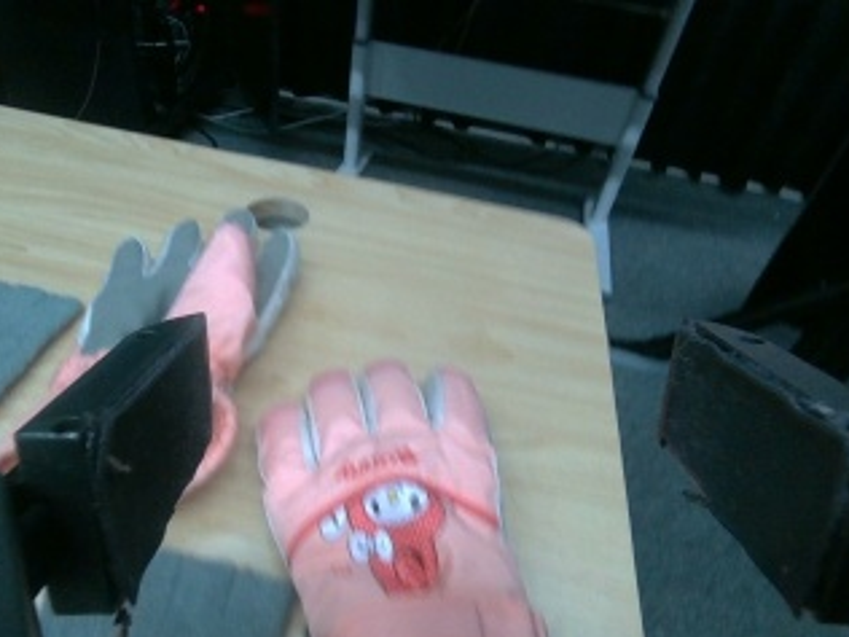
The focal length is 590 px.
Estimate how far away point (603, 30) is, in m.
1.621
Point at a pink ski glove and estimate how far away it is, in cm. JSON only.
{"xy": [377, 452], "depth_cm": 23.7}
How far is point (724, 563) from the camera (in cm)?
92.3
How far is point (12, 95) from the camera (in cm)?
133.8
